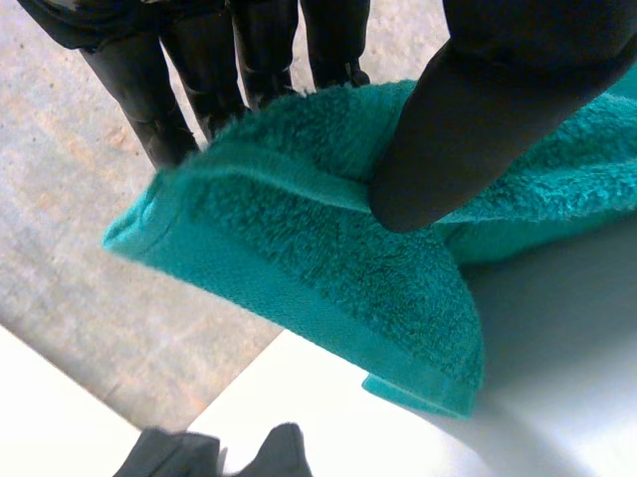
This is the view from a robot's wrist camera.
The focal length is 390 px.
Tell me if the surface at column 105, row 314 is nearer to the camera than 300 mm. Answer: No
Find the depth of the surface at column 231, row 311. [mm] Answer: 663
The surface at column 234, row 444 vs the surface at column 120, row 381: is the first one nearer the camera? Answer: Yes
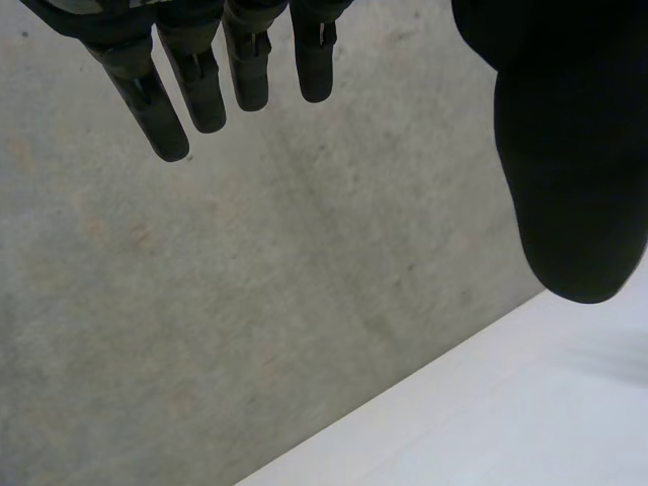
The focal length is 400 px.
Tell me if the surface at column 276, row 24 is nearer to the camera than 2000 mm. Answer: Yes
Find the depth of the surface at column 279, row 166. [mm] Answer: 665
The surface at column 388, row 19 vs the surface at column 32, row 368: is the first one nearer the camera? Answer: No
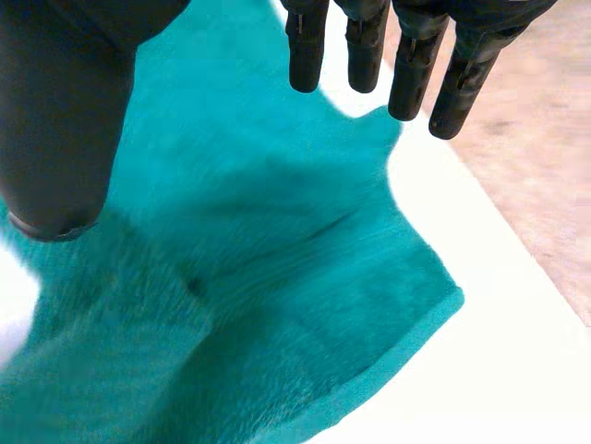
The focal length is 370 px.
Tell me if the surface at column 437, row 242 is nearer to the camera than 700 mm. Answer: Yes
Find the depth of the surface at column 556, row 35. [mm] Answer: 451
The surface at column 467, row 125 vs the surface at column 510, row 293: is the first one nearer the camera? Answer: No
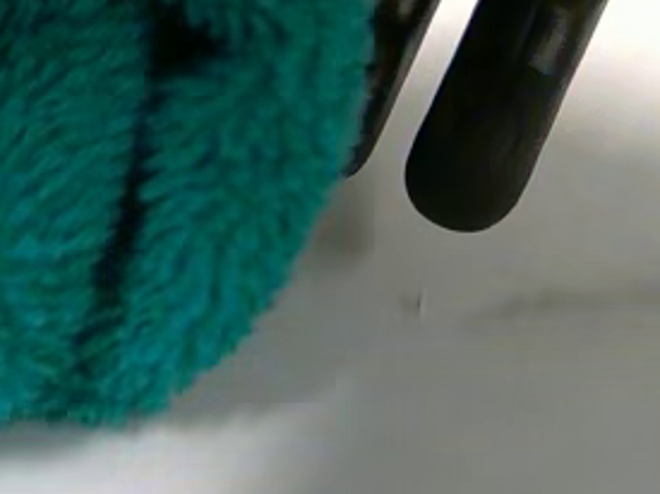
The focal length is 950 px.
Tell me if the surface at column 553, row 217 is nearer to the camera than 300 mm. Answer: Yes
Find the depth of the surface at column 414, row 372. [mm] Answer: 111
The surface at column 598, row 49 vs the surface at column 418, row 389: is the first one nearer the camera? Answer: No
